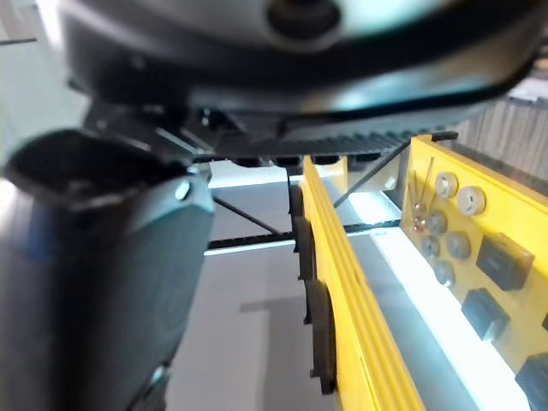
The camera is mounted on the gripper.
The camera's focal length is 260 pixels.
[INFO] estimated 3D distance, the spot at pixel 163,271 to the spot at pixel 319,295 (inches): 19.1
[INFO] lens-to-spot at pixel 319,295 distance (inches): 20.5
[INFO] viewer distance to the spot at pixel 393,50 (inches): 1.7
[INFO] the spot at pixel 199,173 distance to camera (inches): 3.3
